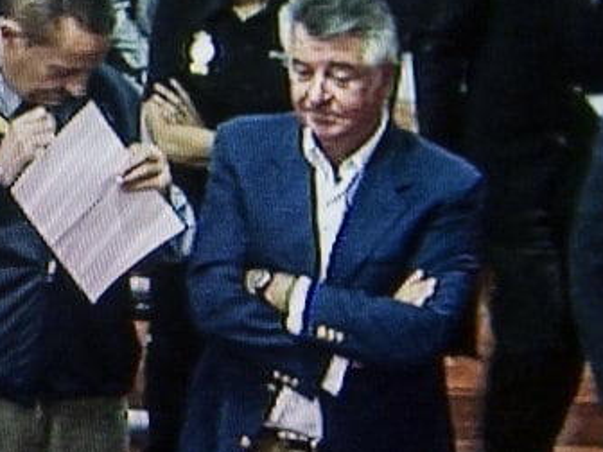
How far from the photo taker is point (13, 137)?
25.5ft

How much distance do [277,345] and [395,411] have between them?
0.82 feet

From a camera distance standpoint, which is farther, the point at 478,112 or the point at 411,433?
the point at 478,112

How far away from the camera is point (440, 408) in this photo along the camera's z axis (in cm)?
785

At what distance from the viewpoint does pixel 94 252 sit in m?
7.83

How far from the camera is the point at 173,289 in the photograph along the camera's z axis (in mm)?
9248

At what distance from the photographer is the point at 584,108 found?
30.5ft

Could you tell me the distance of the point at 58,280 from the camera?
7902 millimetres

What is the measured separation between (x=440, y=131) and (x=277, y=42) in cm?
102

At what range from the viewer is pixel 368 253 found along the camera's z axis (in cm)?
771

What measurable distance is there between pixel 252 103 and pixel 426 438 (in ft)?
4.33

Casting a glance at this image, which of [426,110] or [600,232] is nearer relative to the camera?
[600,232]

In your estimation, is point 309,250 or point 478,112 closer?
point 309,250

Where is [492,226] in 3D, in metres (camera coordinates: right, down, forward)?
(0.41, 0.00, 9.47)

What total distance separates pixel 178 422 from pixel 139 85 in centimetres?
97

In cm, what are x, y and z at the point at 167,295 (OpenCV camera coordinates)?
(-28, 14, 927)

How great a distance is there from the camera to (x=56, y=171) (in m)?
7.80

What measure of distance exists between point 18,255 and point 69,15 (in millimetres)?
491

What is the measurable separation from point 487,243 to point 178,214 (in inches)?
60.2

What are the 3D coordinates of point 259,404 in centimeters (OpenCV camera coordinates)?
(-7, 31, 777)

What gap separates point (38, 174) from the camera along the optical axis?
7797mm
